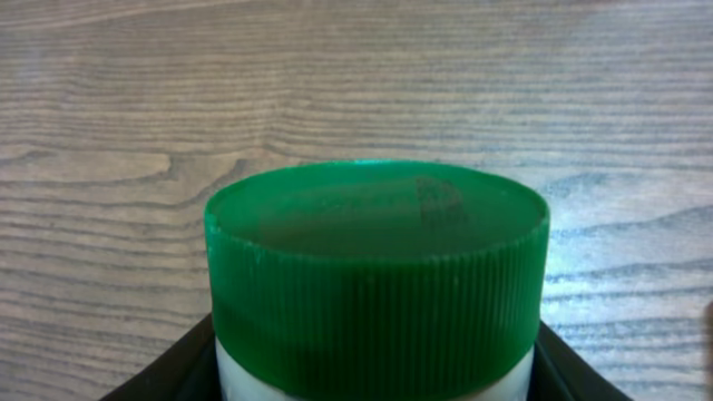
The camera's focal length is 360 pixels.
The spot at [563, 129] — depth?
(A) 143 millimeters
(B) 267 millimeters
(A)

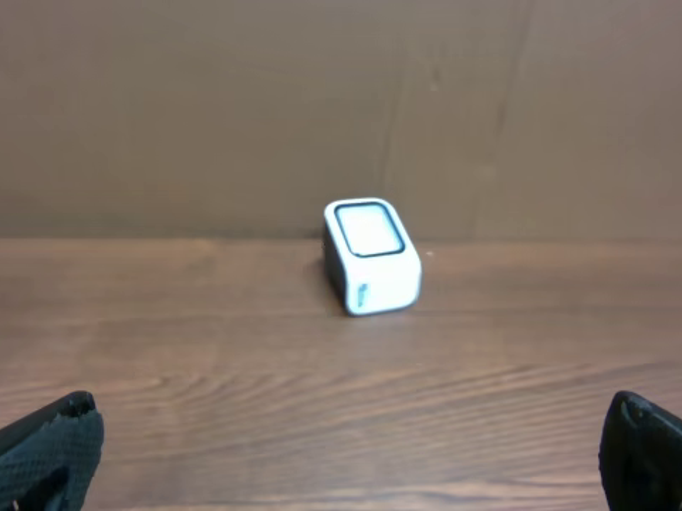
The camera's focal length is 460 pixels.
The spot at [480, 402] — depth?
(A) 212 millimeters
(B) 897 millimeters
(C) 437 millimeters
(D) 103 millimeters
(C)

